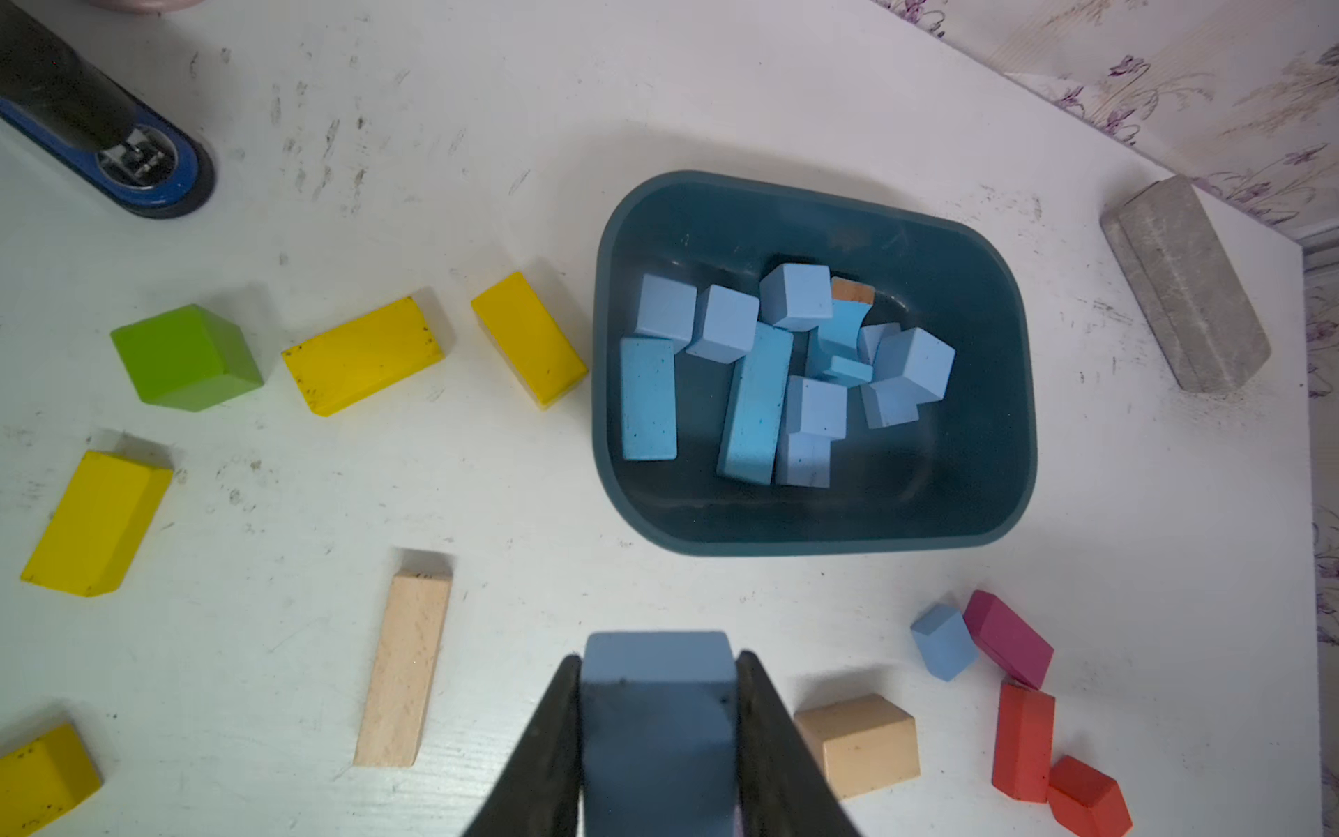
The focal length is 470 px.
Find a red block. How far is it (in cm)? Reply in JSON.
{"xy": [1025, 727], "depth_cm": 29.8}
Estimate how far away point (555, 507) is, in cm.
24.8
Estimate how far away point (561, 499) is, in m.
0.25
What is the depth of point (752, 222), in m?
0.25
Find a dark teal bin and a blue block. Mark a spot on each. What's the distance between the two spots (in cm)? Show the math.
Dark teal bin: pixel (932, 483), depth ~ 30.7 cm
Blue block: pixel (746, 460), depth ~ 26.4 cm
Difference across the image ~ 13.0 cm
Depth difference = 30.7 - 26.4 = 4.3 cm
Distance = sqrt(difference across the image**2 + depth difference**2) = sqrt(13.0**2 + 4.3**2) = 13.7 cm
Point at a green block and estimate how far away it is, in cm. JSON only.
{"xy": [183, 353], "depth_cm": 18.8}
